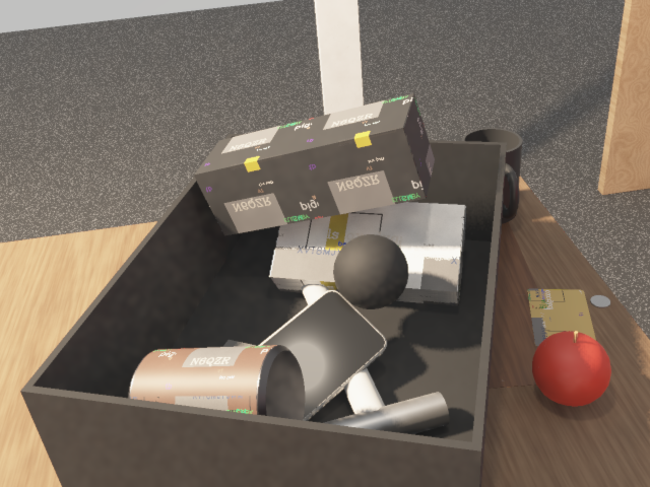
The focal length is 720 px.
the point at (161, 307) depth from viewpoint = 0.657m
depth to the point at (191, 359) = 0.514m
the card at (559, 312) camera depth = 0.682m
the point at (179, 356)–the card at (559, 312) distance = 0.365m
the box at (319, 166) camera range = 0.644m
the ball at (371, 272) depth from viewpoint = 0.605m
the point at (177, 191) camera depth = 2.754m
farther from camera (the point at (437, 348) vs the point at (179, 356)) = The point at (437, 348)
